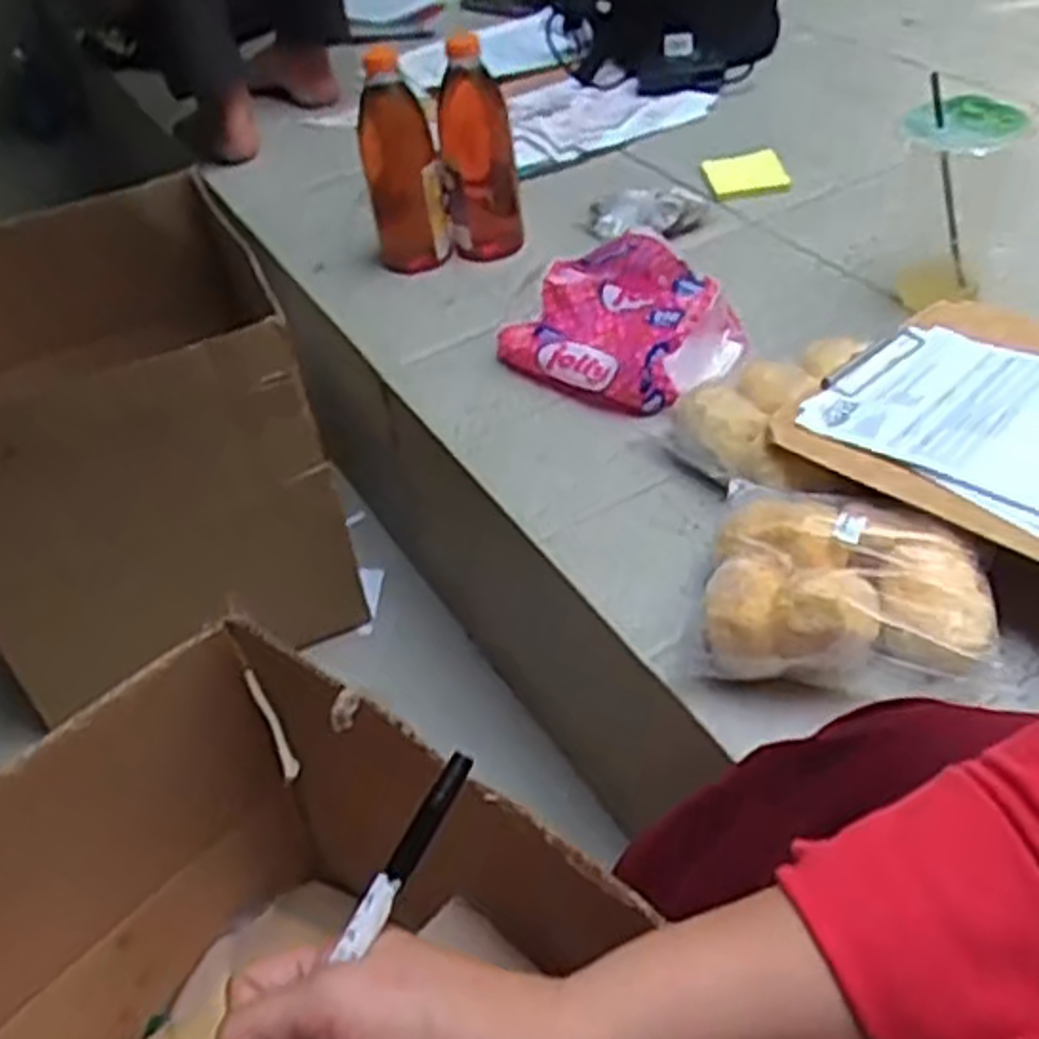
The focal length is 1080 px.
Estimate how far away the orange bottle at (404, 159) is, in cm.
99.1
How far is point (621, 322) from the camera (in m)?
0.827
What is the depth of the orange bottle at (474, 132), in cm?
100.6
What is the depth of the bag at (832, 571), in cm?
63.8
